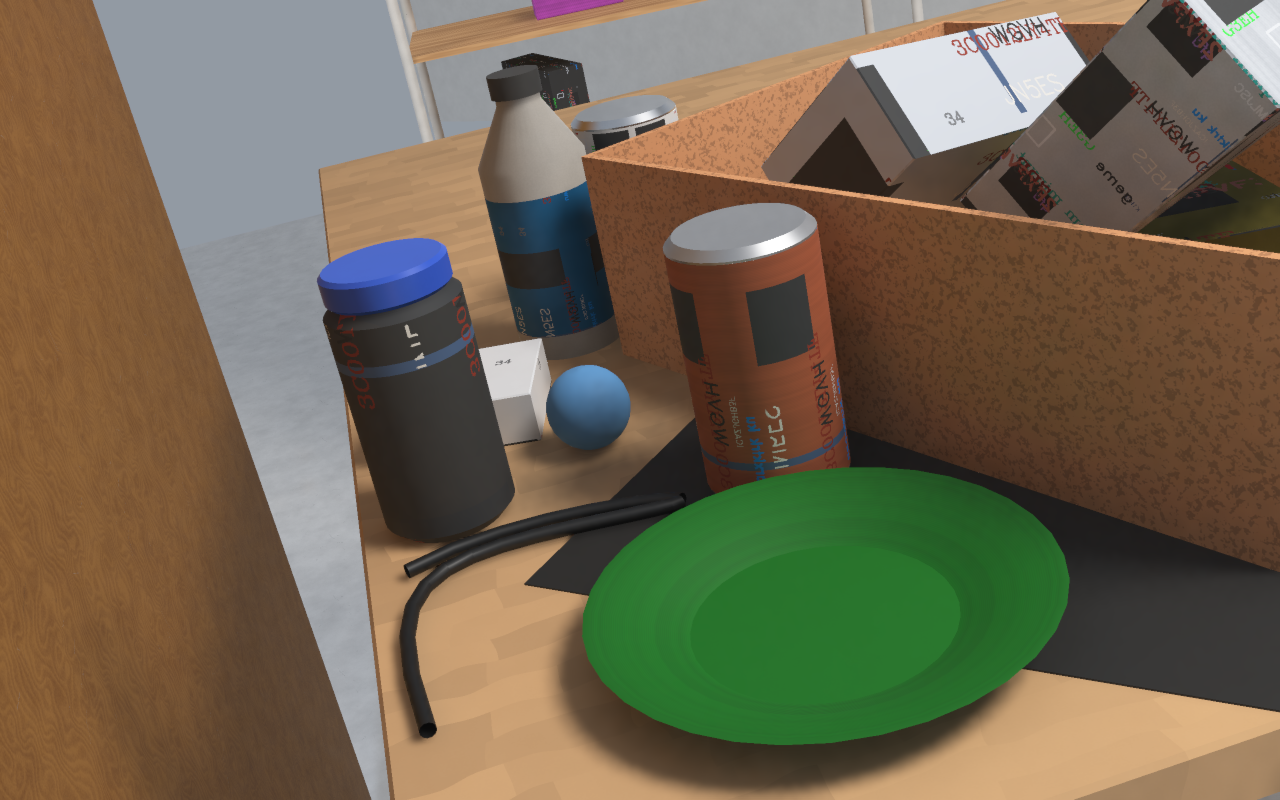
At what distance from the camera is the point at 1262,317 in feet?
1.468

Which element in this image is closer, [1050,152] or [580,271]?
[1050,152]

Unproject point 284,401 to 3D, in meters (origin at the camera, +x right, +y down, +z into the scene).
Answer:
(-0.882, 0.004, 3.329)

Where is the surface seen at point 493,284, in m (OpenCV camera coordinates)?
(-0.104, -0.082, 0.955)

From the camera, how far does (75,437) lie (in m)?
0.821

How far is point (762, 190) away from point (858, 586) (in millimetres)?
204

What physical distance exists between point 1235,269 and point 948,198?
0.320 m

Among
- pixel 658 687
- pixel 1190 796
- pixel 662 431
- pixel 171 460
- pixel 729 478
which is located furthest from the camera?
pixel 171 460

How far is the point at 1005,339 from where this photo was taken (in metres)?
0.543

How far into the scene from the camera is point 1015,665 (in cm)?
43.4

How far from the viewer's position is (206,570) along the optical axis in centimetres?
110.1

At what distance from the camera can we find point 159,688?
0.853 m

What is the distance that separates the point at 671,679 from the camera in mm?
475

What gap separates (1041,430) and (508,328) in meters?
0.409

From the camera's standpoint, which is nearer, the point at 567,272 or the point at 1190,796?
the point at 1190,796

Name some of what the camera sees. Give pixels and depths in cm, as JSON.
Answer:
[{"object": "ball", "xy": [588, 407], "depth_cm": 65.6}, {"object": "jar", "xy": [416, 389], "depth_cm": 58.6}]

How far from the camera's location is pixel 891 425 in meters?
0.621

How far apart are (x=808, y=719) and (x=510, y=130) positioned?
0.427 m
